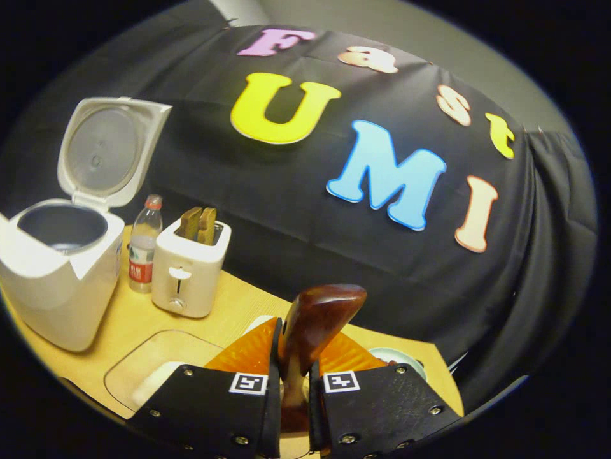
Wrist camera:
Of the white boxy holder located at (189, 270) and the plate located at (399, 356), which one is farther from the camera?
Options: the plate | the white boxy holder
the plate

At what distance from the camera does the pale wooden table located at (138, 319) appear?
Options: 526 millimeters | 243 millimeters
243 millimeters

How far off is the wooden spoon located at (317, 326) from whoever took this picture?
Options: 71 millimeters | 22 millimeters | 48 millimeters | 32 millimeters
71 millimeters

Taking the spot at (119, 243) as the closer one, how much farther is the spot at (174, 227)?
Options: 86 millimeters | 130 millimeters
86 millimeters

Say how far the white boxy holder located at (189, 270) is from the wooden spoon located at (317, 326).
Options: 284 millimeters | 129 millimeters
284 millimeters

